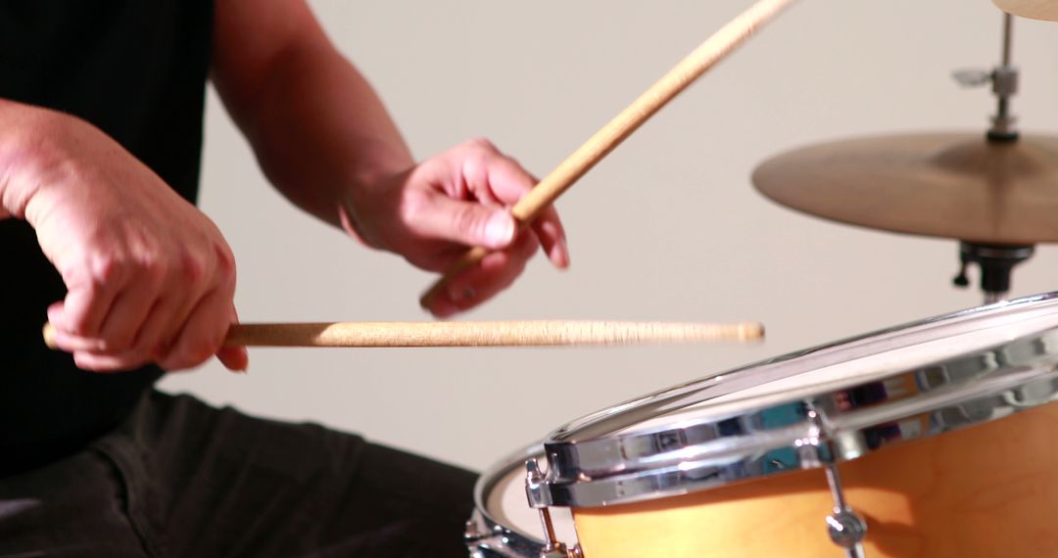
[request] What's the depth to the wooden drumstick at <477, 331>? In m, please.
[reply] 0.98 m.
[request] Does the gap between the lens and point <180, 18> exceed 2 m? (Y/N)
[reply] N.
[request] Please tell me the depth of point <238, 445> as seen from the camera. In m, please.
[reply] 1.23 m.
